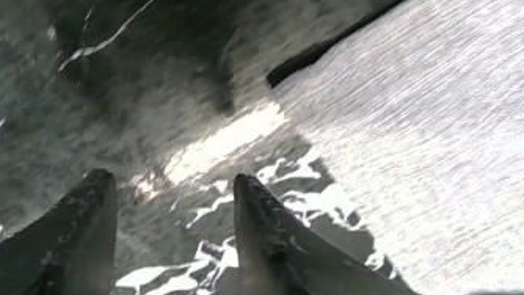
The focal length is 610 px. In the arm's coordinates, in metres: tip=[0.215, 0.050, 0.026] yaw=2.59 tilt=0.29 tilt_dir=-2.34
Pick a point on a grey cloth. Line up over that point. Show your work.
Grey cloth: pixel (499, 123)
Going straight down, the gripper lands at: (174, 142)
Gap right in the image ≈ 0.089 m
Gap up in the image ≈ 0.004 m
Image right, in the arm's axes = (cos(yaw), sin(yaw)) = (cos(2.59), sin(2.59)) = (-0.852, 0.524)
Image up, in the arm's axes = (-sin(yaw), cos(yaw)) = (-0.524, -0.852)
Move = gap right × image right + gap up × image up = 0.089 × (-0.852, 0.524) + 0.004 × (-0.524, -0.852) = (-0.078, 0.043) m
Goal = tip + move = (0.215, 0.050) + (-0.078, 0.043) = (0.137, 0.093) m
Length of the move = √((-0.078)² + 0.043²) = 0.089 m
Lined up already (within 0.02 m)? 0.089 ≥ 0.02, so no
